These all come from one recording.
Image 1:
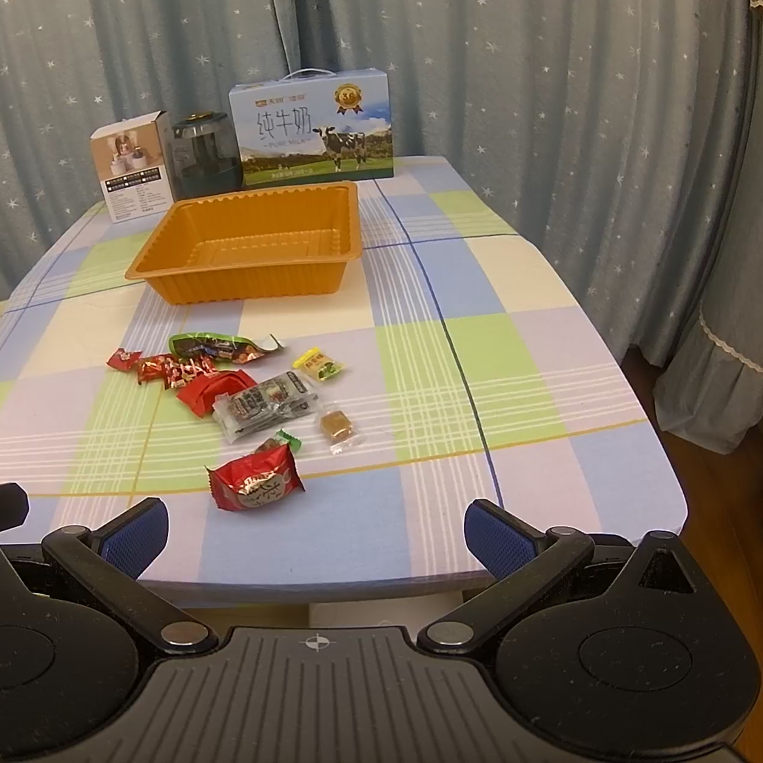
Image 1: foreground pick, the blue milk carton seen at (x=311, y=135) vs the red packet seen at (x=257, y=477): the red packet
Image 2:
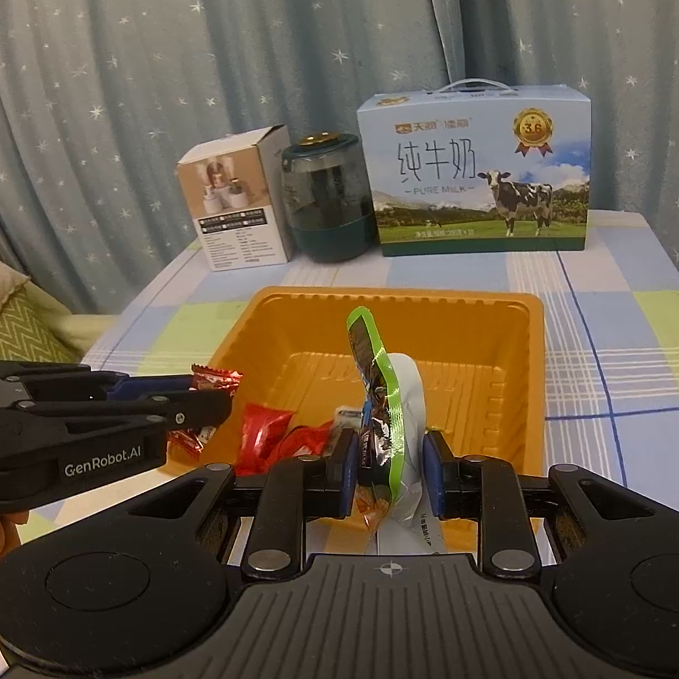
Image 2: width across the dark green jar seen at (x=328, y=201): 11.2 cm
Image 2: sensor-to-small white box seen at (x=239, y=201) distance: 52.7 cm
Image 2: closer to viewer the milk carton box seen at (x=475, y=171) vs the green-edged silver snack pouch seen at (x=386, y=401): the green-edged silver snack pouch
